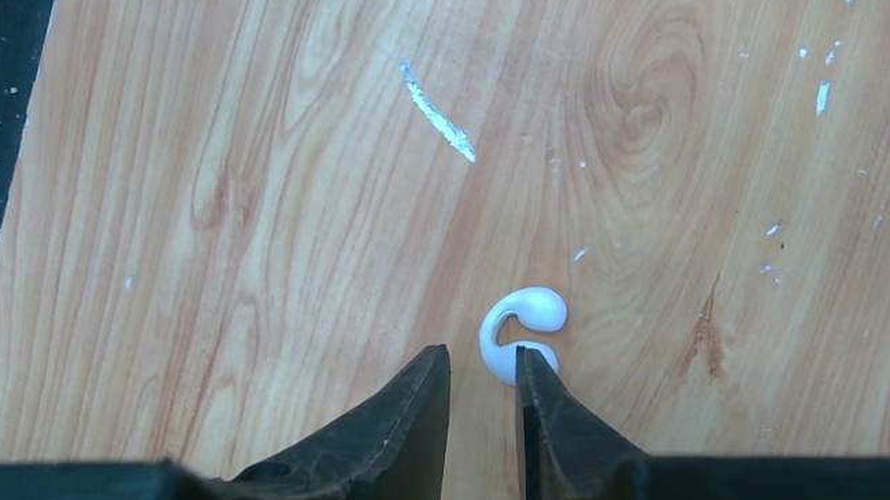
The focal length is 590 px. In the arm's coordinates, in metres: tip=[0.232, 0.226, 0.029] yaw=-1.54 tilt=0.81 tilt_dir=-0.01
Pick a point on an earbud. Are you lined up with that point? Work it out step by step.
Earbud: pixel (538, 306)
Going straight down, the gripper lands at: (479, 354)
Gap right in the picture ≈ 0.017 m
Gap up in the picture ≈ 0.013 m
Picture right, in the arm's axes = (cos(yaw), sin(yaw)) = (cos(-1.54), sin(-1.54)) = (0.031, -1.000)
Picture up, in the arm's axes = (-sin(yaw), cos(yaw)) = (1.000, 0.031)
Move = gap right * picture right + gap up * picture up = 0.017 * (0.031, -1.000) + 0.013 * (1.000, 0.031) = (0.014, -0.017) m
Target = tip + move = (0.232, 0.226) + (0.014, -0.017) = (0.246, 0.209) m
Length of the move = sqrt(0.014^2 + (-0.017)^2) = 0.022 m
Lined up (within 0.02 m)? 0.022 >= 0.02, so no
